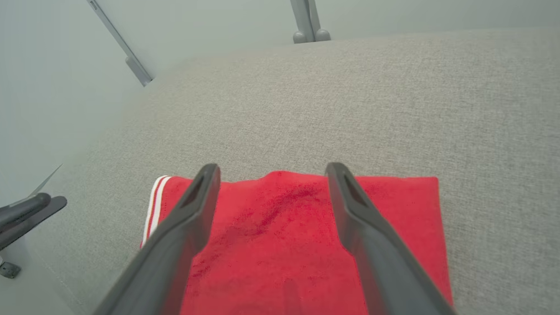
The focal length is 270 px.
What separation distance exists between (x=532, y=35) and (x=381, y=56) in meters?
0.142

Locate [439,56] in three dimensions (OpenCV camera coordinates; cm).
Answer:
(16.7, -10.6, 29.0)

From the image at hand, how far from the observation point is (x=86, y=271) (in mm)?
296

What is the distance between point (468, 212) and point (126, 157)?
0.395 m

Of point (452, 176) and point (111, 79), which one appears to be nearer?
point (452, 176)

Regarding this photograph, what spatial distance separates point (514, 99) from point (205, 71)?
0.424m

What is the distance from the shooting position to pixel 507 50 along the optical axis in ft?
0.870

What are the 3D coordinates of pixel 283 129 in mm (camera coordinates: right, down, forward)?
(3, -29, 289)

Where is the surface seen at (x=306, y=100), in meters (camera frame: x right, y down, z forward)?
(0.029, -0.064, 0.309)

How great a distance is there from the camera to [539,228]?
16.1 cm

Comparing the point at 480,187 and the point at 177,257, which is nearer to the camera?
the point at 177,257

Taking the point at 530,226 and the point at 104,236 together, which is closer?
the point at 530,226

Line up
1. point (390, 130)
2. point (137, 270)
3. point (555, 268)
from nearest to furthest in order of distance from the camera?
1. point (137, 270)
2. point (555, 268)
3. point (390, 130)

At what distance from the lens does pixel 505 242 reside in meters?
0.163

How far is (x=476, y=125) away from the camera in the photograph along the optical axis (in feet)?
0.709

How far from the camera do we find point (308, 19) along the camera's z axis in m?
0.705

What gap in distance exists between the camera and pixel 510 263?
6.16 inches

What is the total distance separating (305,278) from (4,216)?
194 millimetres

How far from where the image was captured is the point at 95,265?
0.292 meters

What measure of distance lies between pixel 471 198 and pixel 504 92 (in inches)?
4.29

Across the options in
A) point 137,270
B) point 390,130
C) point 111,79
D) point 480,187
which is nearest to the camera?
point 137,270

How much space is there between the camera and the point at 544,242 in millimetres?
157
